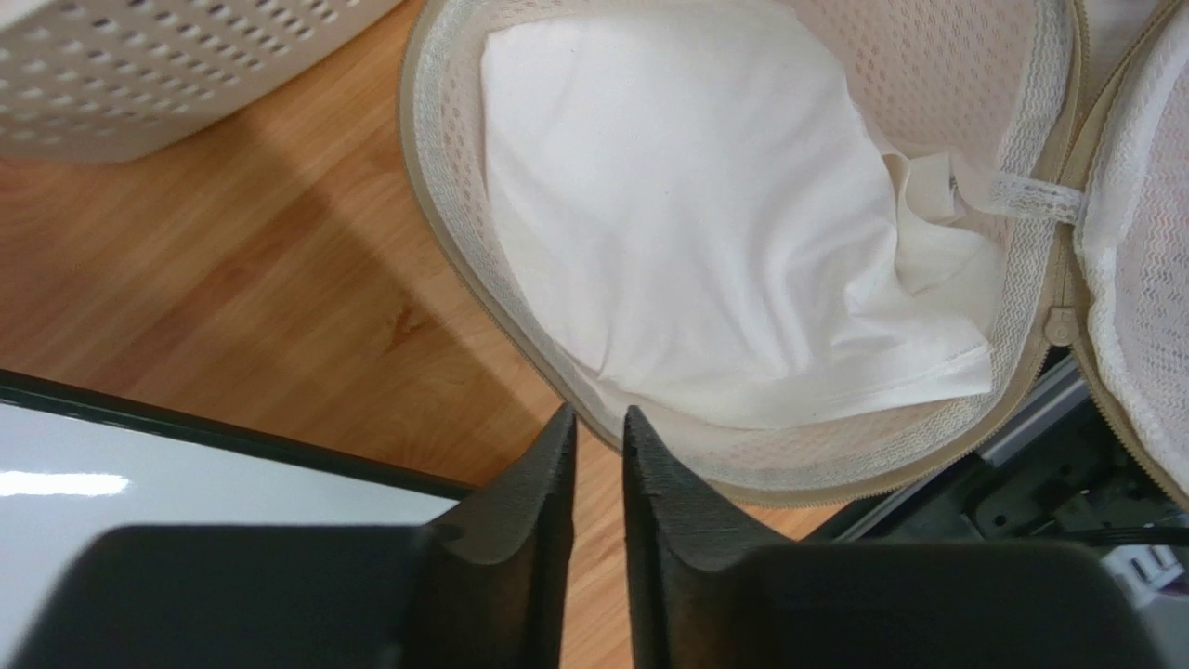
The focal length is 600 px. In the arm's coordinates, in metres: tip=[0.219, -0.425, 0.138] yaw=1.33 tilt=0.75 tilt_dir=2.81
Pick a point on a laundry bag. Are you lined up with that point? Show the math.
Laundry bag: pixel (1046, 131)
Going straight down, the gripper lands at: (579, 345)
Offset right in the image ≈ 0.113 m
Offset up in the image ≈ 0.071 m
Image right, in the arm's axes = (cos(yaw), sin(yaw)) = (cos(1.33), sin(1.33)) = (0.238, 0.971)
Image up, in the arm's axes = (-sin(yaw), cos(yaw)) = (-0.971, 0.238)
Move = offset right × image right + offset up × image up = 0.113 × (0.238, 0.971) + 0.071 × (-0.971, 0.238) = (-0.042, 0.127) m
Goal = tip + move = (0.219, -0.425) + (-0.042, 0.127) = (0.177, -0.298) m
Length of the move = √((-0.042)² + 0.127²) = 0.134 m
Lined up (within 0.02 m)? 0.134 ≥ 0.02, so no
